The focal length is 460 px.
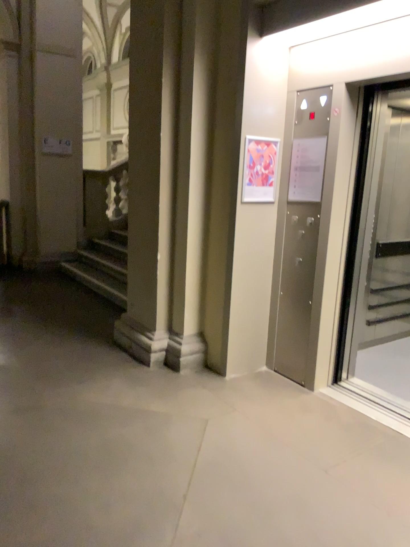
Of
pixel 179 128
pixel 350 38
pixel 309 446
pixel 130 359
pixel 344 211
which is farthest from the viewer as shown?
pixel 130 359

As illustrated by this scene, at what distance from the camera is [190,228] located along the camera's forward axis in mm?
3449

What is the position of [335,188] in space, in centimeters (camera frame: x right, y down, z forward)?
(89, -54, 308)

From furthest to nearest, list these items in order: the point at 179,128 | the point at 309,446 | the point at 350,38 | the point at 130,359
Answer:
the point at 130,359
the point at 179,128
the point at 350,38
the point at 309,446

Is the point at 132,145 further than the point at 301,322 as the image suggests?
Yes

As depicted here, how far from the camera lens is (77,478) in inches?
88.0

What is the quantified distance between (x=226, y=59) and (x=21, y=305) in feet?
10.8

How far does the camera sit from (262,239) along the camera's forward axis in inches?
135

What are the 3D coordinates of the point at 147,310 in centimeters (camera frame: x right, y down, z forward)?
(-46, 34, 371)

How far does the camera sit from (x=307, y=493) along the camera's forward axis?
2217 mm

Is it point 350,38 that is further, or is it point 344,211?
point 344,211

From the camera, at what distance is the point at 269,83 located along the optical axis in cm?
325

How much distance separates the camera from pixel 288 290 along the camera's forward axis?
3.43 metres

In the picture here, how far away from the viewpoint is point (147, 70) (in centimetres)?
345

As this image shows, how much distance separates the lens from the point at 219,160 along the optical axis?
11.1 feet

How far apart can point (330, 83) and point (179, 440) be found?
94.9 inches

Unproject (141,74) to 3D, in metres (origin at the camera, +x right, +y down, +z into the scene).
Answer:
(-0.48, -1.47, 3.48)

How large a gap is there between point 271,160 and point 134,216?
45.8 inches

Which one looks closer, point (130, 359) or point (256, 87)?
point (256, 87)

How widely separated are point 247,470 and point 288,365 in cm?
123

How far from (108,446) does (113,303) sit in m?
2.58

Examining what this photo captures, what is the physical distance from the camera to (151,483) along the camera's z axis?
2.23 meters

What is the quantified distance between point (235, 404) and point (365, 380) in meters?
1.18
